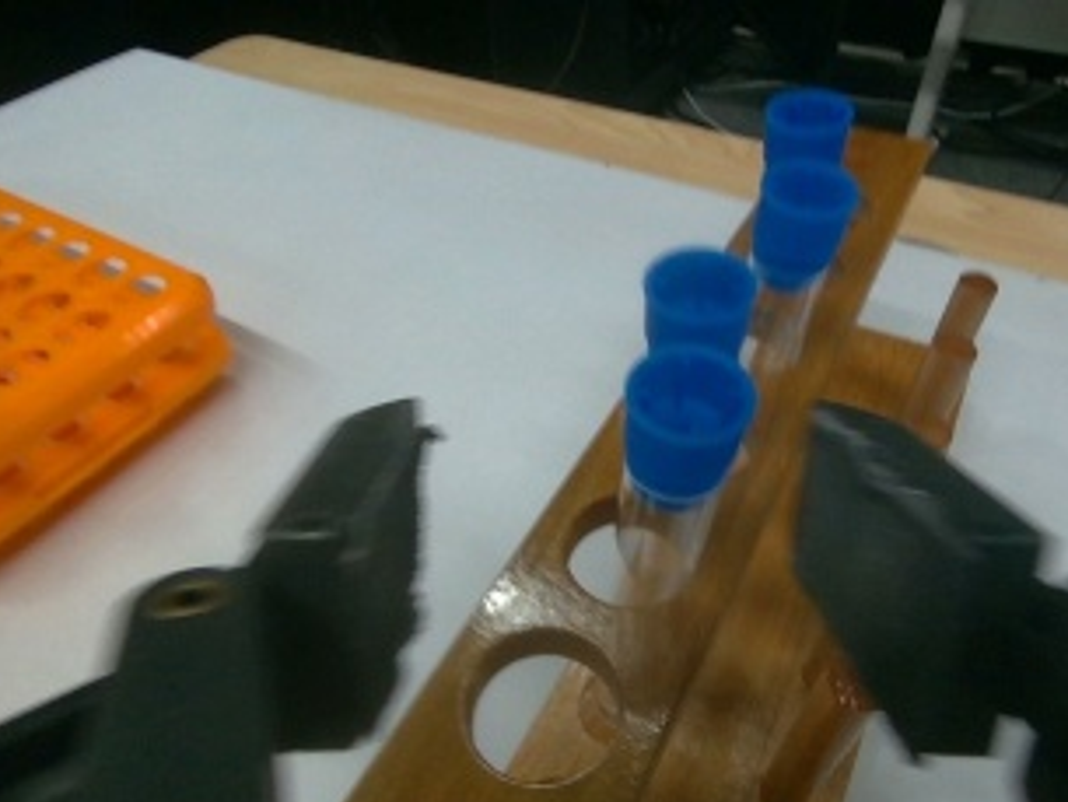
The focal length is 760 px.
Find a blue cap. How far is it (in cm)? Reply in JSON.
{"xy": [688, 390], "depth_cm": 9.9}
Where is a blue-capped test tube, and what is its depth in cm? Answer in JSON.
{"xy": [810, 194], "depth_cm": 13.1}
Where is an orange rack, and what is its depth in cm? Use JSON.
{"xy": [8, 341], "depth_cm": 24.3}
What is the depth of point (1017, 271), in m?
0.308
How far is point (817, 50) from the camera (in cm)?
152.1
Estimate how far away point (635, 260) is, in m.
0.330
